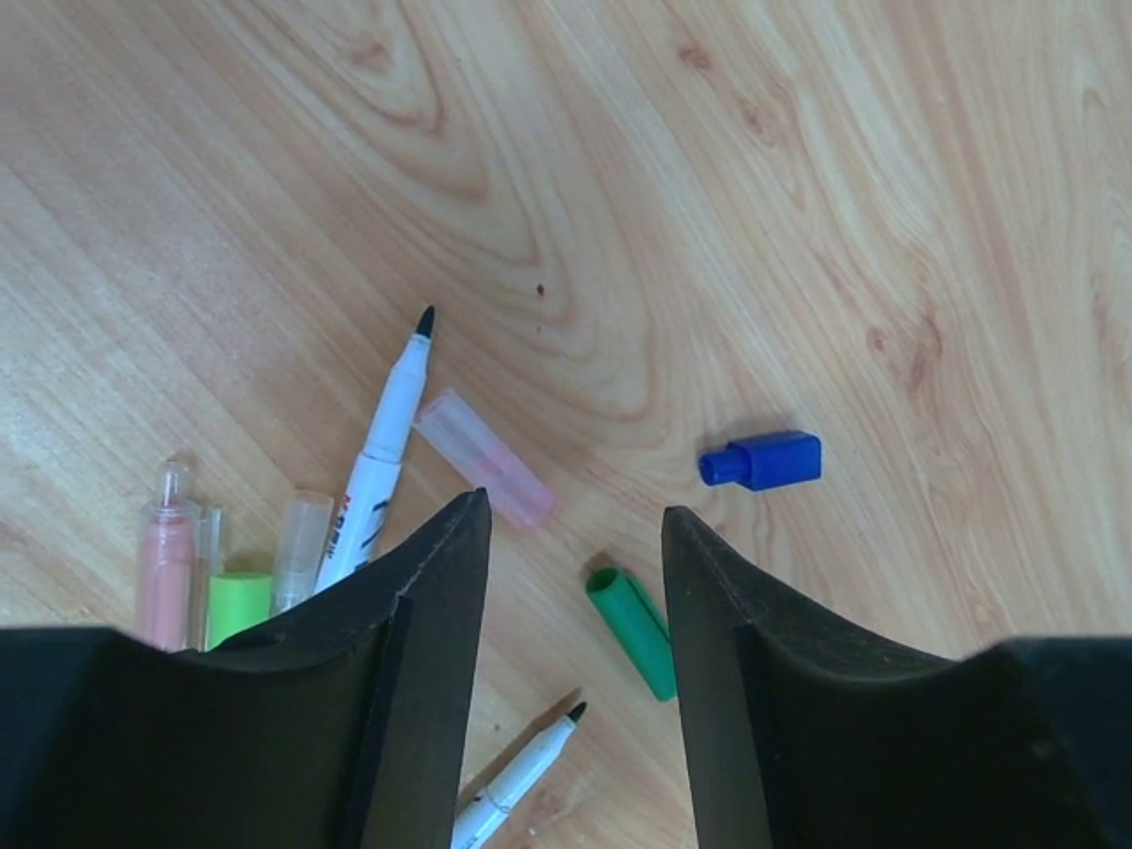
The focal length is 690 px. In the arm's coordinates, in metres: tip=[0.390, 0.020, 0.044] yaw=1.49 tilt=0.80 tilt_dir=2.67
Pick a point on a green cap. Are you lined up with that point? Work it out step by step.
Green cap: pixel (237, 593)
Going straight down, the gripper lands at: (539, 492)
Offset right in the image ≈ -0.069 m
Offset up in the image ≈ -0.017 m
Image right, in the arm's axes = (cos(yaw), sin(yaw)) = (cos(1.49), sin(1.49)) = (0.081, 0.997)
Image up, in the arm's axes = (-sin(yaw), cos(yaw)) = (-0.997, 0.081)
Move = offset right × image right + offset up × image up = -0.069 × (0.081, 0.997) + (-0.017) × (-0.997, 0.081) = (0.011, -0.070) m
New position = tip + move = (0.390, 0.020) + (0.011, -0.070) = (0.401, -0.050) m
Distance to move = √(0.011² + (-0.070)²) = 0.071 m
Lined up (within 0.02 m)? 0.071 ≥ 0.02, so no
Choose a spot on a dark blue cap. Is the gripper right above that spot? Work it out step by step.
Dark blue cap: pixel (772, 460)
Going straight down, the gripper lands at: (539, 492)
Offset right in the image ≈ 0.063 m
Offset up in the image ≈ 0.006 m
Image right, in the arm's axes = (cos(yaw), sin(yaw)) = (cos(1.49), sin(1.49)) = (0.081, 0.997)
Image up, in the arm's axes = (-sin(yaw), cos(yaw)) = (-0.997, 0.081)
Move = offset right × image right + offset up × image up = 0.063 × (0.081, 0.997) + 0.006 × (-0.997, 0.081) = (-0.001, 0.063) m
New position = tip + move = (0.390, 0.020) + (-0.001, 0.063) = (0.389, 0.083) m
Distance to move = √((-0.001)² + 0.063²) = 0.063 m
Lined up (within 0.02 m)? 0.063 ≥ 0.02, so no
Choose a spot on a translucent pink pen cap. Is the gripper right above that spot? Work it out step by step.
Translucent pink pen cap: pixel (450, 425)
Going straight down, the gripper lands at: (539, 492)
Offset right in the image ≈ -0.022 m
Offset up in the image ≈ 0.017 m
Image right, in the arm's axes = (cos(yaw), sin(yaw)) = (cos(1.49), sin(1.49)) = (0.081, 0.997)
Image up, in the arm's axes = (-sin(yaw), cos(yaw)) = (-0.997, 0.081)
Move = offset right × image right + offset up × image up = -0.022 × (0.081, 0.997) + 0.017 × (-0.997, 0.081) = (-0.019, -0.021) m
New position = tip + move = (0.390, 0.020) + (-0.019, -0.021) = (0.371, -0.001) m
Distance to move = √((-0.019)² + (-0.021)²) = 0.028 m
Lined up (within 0.02 m)? 0.028 ≥ 0.02, so no
